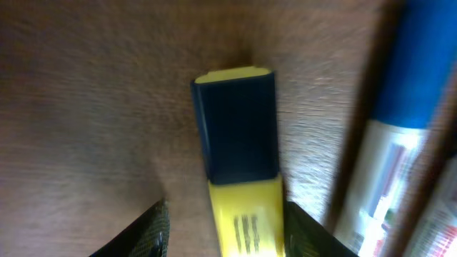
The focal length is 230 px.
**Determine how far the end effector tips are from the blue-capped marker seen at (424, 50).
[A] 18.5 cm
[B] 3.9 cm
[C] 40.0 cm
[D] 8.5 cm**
[D] 8.5 cm

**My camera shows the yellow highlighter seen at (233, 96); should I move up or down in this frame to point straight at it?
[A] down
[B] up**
[B] up

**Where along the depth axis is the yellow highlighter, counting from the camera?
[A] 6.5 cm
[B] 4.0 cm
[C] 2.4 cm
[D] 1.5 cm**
[A] 6.5 cm

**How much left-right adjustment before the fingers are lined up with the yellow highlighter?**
0.2 cm right.

